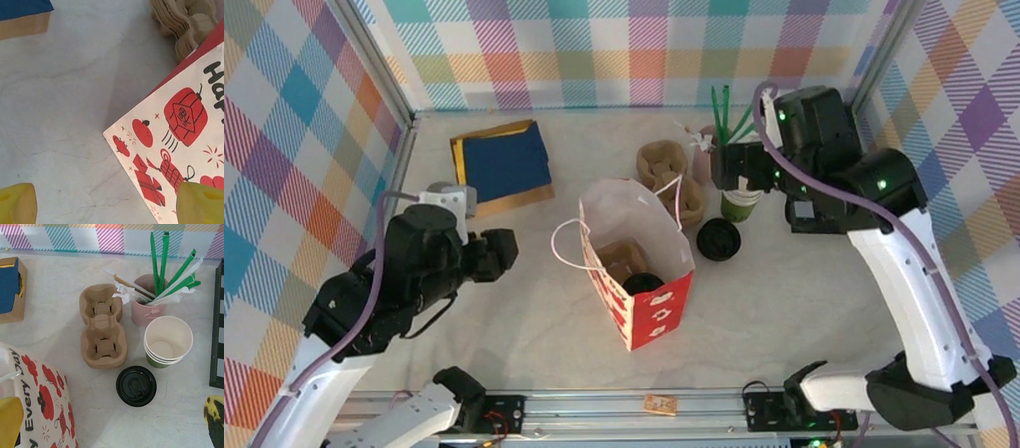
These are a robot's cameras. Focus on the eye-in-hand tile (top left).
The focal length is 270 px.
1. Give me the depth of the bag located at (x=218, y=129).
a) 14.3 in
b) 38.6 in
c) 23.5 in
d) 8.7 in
d) 8.7 in
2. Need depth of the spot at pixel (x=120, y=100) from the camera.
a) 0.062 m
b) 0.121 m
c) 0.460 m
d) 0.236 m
c) 0.460 m
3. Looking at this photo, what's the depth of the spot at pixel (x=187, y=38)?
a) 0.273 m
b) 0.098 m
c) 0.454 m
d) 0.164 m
c) 0.454 m
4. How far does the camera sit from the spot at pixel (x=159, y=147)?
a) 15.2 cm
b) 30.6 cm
b) 30.6 cm
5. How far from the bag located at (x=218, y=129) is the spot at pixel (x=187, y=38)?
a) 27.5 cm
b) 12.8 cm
a) 27.5 cm
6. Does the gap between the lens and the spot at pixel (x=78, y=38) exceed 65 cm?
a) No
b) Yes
a) No
